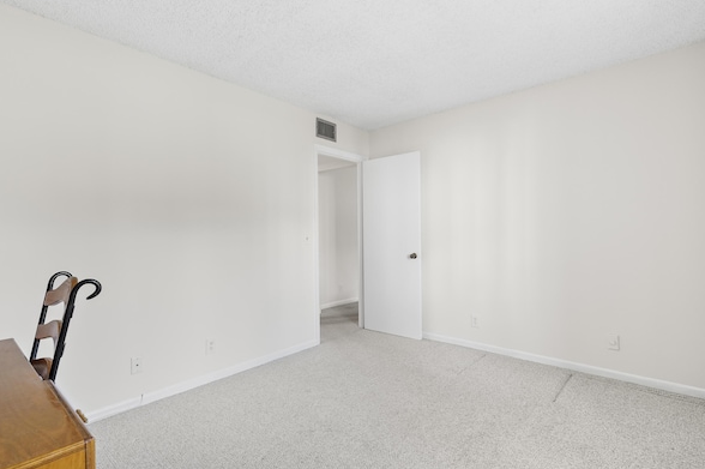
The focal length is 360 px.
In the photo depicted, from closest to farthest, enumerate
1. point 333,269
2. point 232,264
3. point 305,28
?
point 305,28 → point 232,264 → point 333,269

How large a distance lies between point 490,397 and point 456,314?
4.21 feet

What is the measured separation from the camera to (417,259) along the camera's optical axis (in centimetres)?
396

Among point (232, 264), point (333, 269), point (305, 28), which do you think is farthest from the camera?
point (333, 269)

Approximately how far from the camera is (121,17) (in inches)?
85.8

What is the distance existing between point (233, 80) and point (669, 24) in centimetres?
307

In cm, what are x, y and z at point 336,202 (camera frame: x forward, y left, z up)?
(616, 27, 54)

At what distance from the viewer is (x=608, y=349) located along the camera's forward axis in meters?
2.80

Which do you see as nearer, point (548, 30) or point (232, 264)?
point (548, 30)

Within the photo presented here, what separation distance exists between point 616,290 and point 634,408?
854mm

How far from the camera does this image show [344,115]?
395 centimetres

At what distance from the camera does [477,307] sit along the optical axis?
3582mm

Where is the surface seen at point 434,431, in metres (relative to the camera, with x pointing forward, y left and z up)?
(2.08, -0.48, -1.13)

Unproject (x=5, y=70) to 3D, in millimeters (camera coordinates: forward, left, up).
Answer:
(2034, 1890, 895)

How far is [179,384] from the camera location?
106 inches

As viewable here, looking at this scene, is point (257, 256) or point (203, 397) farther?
point (257, 256)

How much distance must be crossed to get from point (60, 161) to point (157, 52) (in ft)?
3.25

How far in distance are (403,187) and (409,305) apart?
4.31 ft

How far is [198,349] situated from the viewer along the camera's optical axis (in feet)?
9.26

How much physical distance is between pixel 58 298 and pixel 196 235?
54.1 inches

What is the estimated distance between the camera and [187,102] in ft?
9.21

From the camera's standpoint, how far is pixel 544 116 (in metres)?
3.13

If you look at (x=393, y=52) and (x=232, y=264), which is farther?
(x=232, y=264)
